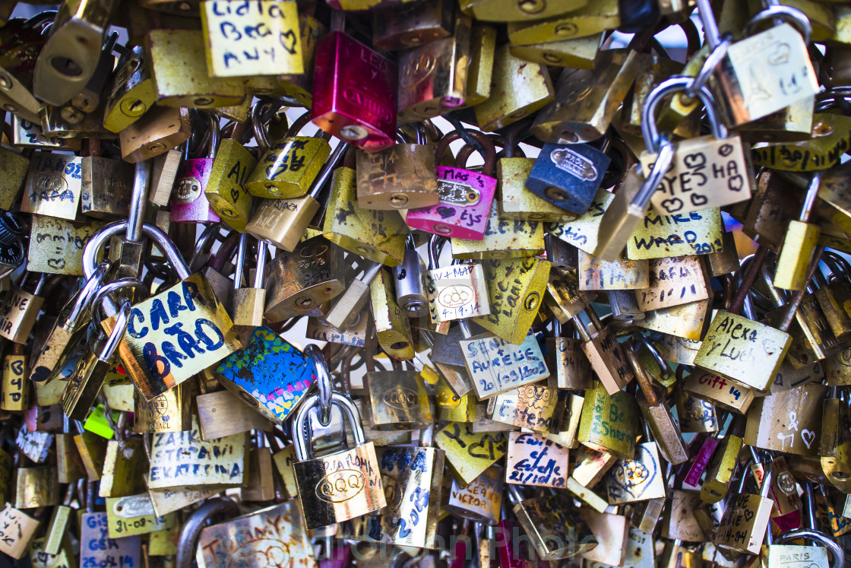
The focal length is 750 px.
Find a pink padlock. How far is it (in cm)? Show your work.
Position in the image: (354, 93)
Edges: (332, 31), (377, 150)
Apparent span = √((377 - 332)² + (150 - 31)²) = 127 px
Actual span ≈ 5.2 cm
Depth = focal length · actual span / apparent span = 750 · 5.2 / 127 = 30.7 cm
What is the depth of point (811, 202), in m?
0.324
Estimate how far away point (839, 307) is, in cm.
36.4
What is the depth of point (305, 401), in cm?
39.3
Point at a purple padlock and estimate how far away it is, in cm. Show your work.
Position in the image: (460, 195)
Edges: (442, 236), (483, 134)
Apparent span = √((483 - 442)² + (236 - 134)²) = 110 px
Actual span ≈ 5.0 cm
Depth = focal length · actual span / apparent span = 750 · 5.0 / 110 = 34.1 cm
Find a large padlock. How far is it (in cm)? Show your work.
Position in the image: (166, 323)
Edges: (117, 222), (193, 374)
Apparent span = √((193 - 117)² + (374 - 222)²) = 170 px
Actual span ≈ 8.1 cm
Depth = focal length · actual span / apparent span = 750 · 8.1 / 170 = 35.7 cm
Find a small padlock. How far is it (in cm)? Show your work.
Position in the image: (335, 471)
Edges: (320, 391), (344, 520)
Apparent span = √((344 - 320)² + (520 - 391)²) = 131 px
Actual span ≈ 6.6 cm
Depth = focal length · actual span / apparent span = 750 · 6.6 / 131 = 37.8 cm
